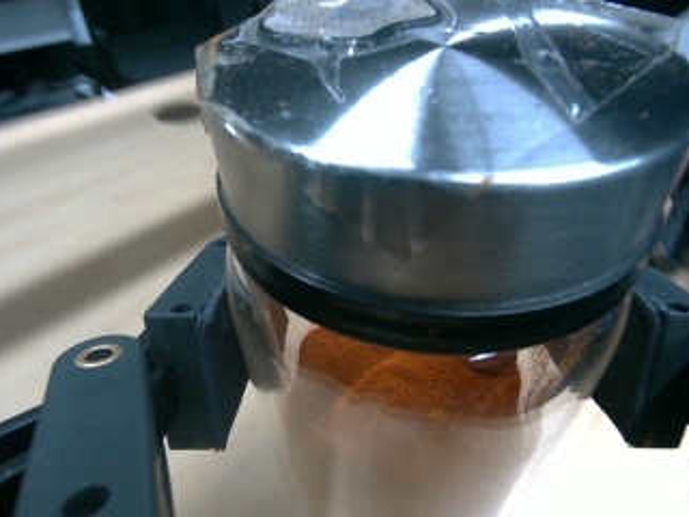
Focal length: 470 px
(1) Estimate how far from the lens the surface at (582,483) is. In metres, please. Digits only.
Solution: 0.163
(2) how much further back is the surface at (160,250) compared to the surface at (59,444)
In metres, please. Digits only.
Solution: 0.210
(3) checking depth order, the surface at (657,360) or the surface at (237,455) nearer the camera?
Solution: surface at (657,360)
